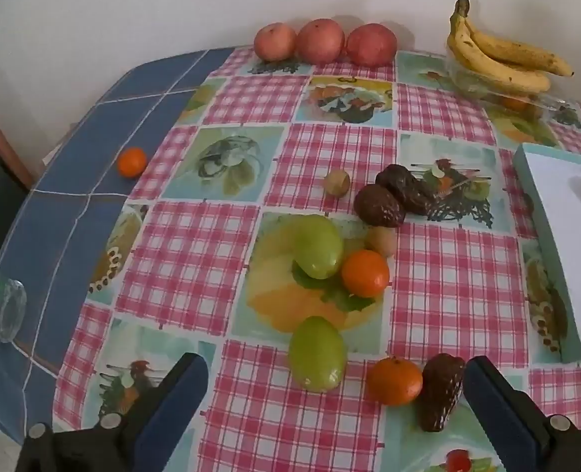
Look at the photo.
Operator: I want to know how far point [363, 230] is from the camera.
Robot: About 26.2 cm
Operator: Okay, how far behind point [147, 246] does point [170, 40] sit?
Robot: About 24.1 cm
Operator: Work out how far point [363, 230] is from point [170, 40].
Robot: About 59.5 cm
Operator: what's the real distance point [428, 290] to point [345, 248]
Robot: About 7.7 cm
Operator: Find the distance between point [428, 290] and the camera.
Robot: About 22.4 cm
